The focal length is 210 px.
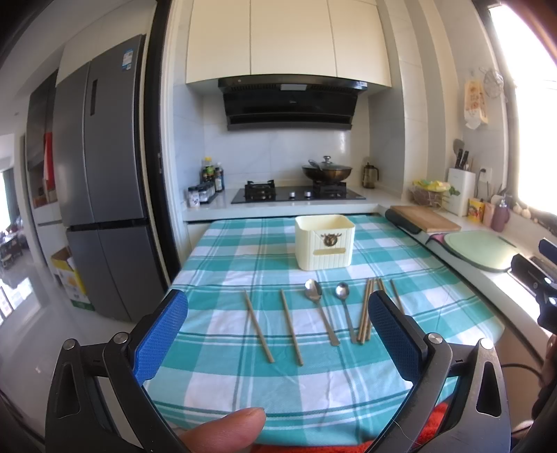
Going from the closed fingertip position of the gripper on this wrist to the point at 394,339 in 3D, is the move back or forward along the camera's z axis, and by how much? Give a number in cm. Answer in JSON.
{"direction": "back", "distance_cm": 5.4}

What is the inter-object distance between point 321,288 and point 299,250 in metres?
0.132

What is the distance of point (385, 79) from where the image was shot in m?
0.981

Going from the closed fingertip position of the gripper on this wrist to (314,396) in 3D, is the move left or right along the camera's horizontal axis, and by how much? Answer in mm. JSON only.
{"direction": "right", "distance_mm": 58}

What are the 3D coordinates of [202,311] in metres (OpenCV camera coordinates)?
(-0.170, 0.186, 0.449)

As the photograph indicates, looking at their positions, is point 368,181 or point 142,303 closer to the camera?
point 142,303

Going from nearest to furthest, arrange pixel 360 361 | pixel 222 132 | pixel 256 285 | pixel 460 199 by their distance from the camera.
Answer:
pixel 360 361, pixel 256 285, pixel 460 199, pixel 222 132

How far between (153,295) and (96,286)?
0.552 meters

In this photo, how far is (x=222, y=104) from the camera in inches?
52.89

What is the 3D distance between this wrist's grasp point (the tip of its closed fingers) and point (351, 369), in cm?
28.5

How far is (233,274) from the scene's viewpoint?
0.599m

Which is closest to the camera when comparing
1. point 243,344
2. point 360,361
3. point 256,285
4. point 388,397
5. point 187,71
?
point 388,397

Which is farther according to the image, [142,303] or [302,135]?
[302,135]

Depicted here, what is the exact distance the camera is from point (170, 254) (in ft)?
3.393

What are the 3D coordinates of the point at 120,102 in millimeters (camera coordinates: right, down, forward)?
(-795, -652, 735)

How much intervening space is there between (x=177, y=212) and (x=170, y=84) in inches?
25.42

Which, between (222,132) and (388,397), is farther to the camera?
(222,132)

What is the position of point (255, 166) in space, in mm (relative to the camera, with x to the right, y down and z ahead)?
(-153, -474, 1527)

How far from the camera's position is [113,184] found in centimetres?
88.8

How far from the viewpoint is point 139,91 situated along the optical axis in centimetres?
72.0

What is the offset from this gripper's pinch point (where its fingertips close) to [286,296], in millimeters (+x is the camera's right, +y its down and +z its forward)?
(24, 124, 373)

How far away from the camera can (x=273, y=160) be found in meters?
1.520

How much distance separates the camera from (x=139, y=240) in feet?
3.282

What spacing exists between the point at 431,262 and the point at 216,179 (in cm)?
133.9

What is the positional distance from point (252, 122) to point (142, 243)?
102.5 cm

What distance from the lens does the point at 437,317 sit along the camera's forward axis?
36.3 cm

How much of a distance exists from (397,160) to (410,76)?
22.69 inches
